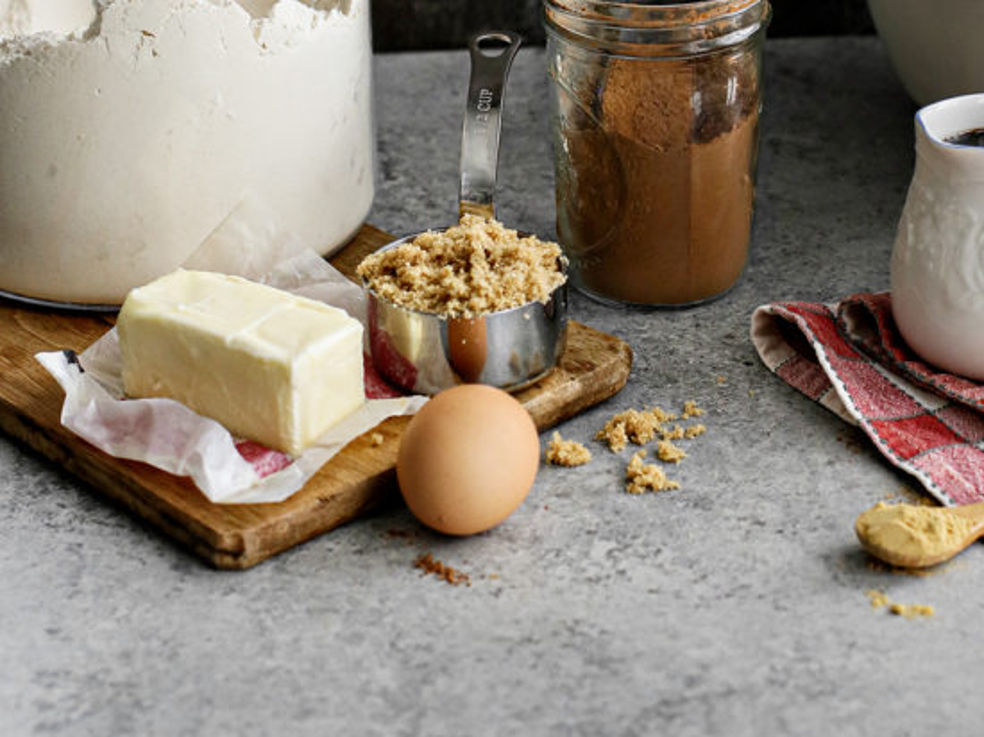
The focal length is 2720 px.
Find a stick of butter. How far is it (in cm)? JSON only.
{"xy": [242, 355], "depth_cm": 87.0}
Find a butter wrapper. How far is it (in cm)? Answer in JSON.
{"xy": [195, 432], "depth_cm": 87.7}
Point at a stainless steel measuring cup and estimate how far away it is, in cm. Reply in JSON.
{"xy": [483, 333], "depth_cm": 91.1}
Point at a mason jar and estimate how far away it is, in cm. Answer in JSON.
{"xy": [657, 118], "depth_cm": 97.8}
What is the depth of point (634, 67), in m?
0.976
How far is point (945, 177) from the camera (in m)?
0.917
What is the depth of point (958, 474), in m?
0.891
